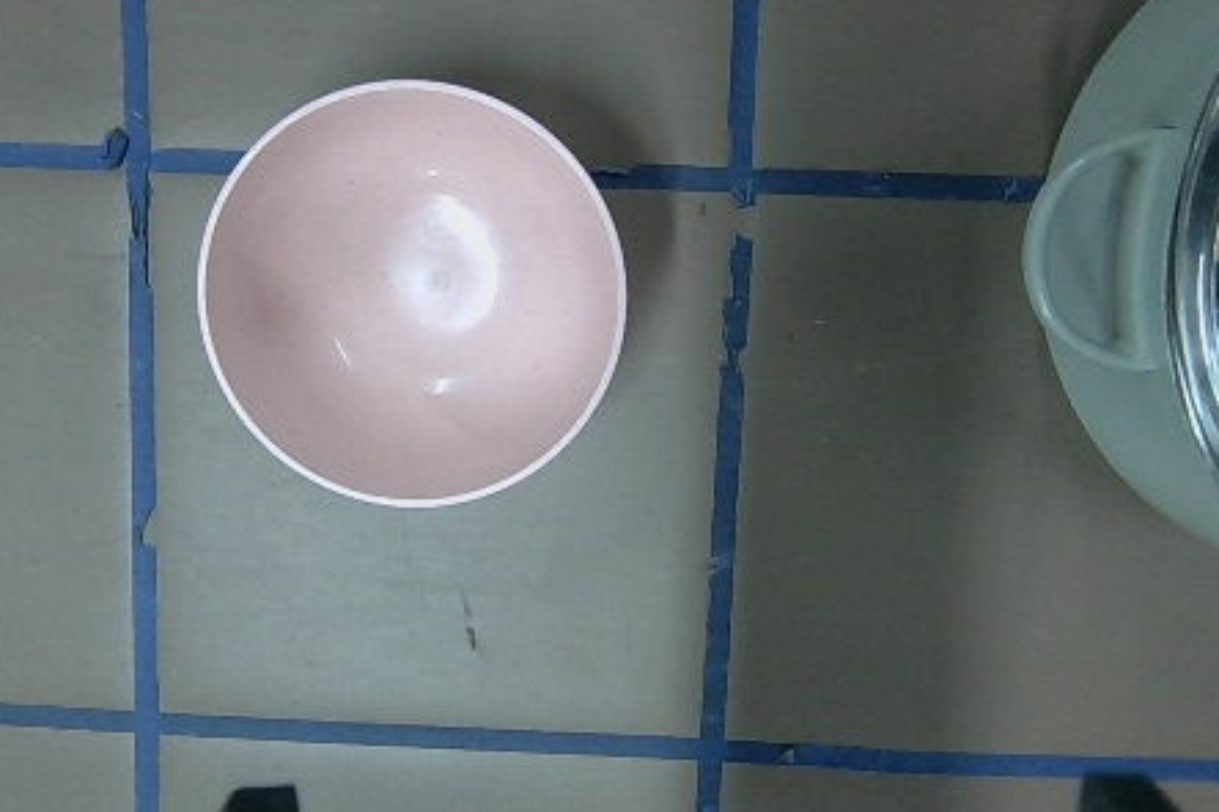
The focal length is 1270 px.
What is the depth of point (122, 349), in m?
0.52
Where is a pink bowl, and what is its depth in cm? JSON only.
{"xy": [413, 297], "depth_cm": 50.2}
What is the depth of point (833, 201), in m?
0.50
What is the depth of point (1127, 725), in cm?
52.5
